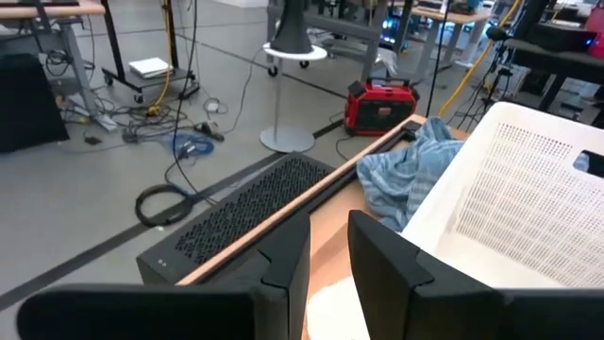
Operator: In the gripper frame, what's the up/down move from the current aim to the white cloth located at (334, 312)? Tell me briefly.
Robot: Moving 22.4cm down aligns it.
Operator: How far from the camera would you say the white cloth is? Tell me briefly.
Robot: 36.3cm or so.
Operator: Which direction and how far sideways to align the fingertips with the white cloth? Tell me briefly.
Robot: Roughly 2.5cm to the right.
